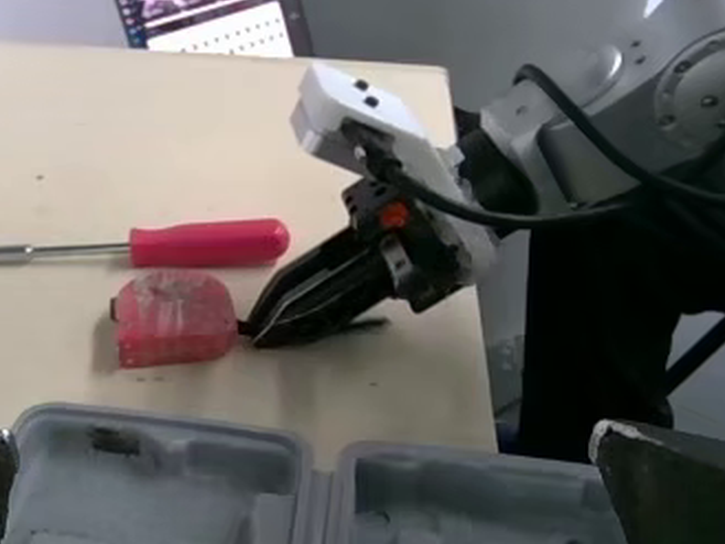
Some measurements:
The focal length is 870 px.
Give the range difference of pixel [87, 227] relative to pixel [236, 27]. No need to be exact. -54 cm
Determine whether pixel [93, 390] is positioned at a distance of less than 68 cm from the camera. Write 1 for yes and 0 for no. 1
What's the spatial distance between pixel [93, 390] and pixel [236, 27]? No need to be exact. 73 cm
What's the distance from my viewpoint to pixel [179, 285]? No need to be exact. 40 cm
